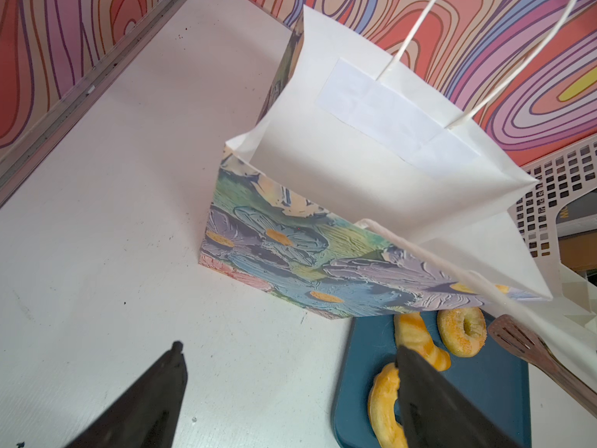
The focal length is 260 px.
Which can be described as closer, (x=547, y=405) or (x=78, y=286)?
(x=78, y=286)

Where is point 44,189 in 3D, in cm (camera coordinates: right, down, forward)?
(-29.9, -3.8, 29.2)

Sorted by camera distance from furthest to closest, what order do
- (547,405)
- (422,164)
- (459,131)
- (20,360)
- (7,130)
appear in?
(547,405)
(7,130)
(20,360)
(422,164)
(459,131)

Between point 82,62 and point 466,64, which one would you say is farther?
point 466,64

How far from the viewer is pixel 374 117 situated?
20.5 centimetres

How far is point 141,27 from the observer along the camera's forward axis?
1.455 ft

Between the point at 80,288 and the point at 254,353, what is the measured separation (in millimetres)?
213

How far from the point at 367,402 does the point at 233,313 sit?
8.70 inches

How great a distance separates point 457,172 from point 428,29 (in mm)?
429

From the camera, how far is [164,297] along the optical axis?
1.022 feet

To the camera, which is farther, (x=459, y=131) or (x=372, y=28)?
(x=372, y=28)

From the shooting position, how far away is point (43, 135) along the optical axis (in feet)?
1.092

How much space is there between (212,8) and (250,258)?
0.472 metres

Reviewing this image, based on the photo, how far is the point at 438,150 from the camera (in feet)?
0.686

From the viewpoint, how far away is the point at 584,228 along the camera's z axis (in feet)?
1.727

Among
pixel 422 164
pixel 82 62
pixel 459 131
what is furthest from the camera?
pixel 82 62

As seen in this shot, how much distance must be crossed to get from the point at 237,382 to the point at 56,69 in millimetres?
459

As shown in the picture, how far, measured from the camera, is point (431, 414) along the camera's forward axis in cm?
7.5

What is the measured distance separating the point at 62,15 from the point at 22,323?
1.142 ft

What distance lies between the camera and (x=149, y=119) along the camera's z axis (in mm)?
364

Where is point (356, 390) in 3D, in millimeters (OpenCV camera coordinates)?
(80, 217, 370)

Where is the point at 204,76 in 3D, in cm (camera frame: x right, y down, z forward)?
(-15.7, -22.9, 42.0)

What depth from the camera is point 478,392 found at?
448mm
